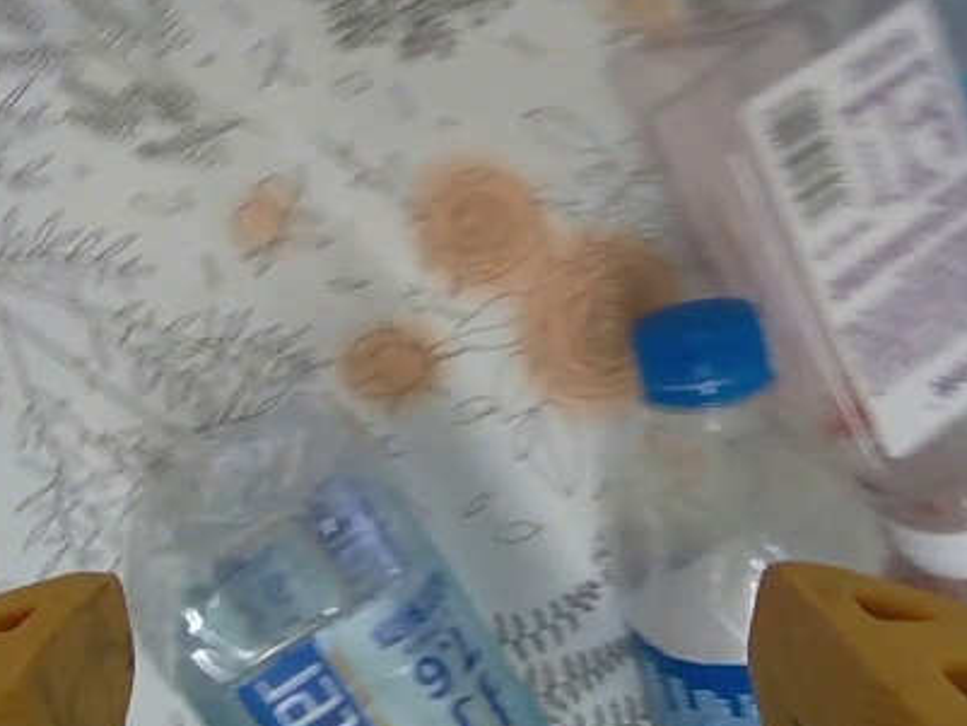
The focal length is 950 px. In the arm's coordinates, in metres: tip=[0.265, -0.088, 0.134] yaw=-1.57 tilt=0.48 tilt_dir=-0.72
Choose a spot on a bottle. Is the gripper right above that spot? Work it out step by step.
Bottle: pixel (312, 623)
Where the gripper would land: (258, 371)
Offset right in the picture ≈ 0.000 m
Offset up in the picture ≈ -0.034 m
Picture right, in the arm's axes = (cos(yaw), sin(yaw)) = (cos(-1.57), sin(-1.57)) = (0.001, -1.000)
Picture up, in the arm's axes = (-sin(yaw), cos(yaw)) = (1.000, 0.001)
Move = offset right × picture right + offset up × picture up = 0.000 × (0.001, -1.000) + (-0.034) × (1.000, 0.001) = (-0.034, 0.000) m
Goal = tip + move = (0.265, -0.088) + (-0.034, 0.000) = (0.231, -0.088) m
Distance to move = √((-0.034)² + 0.000²) = 0.034 m
Lined up (within 0.02 m)? 0.034 ≥ 0.02, so no
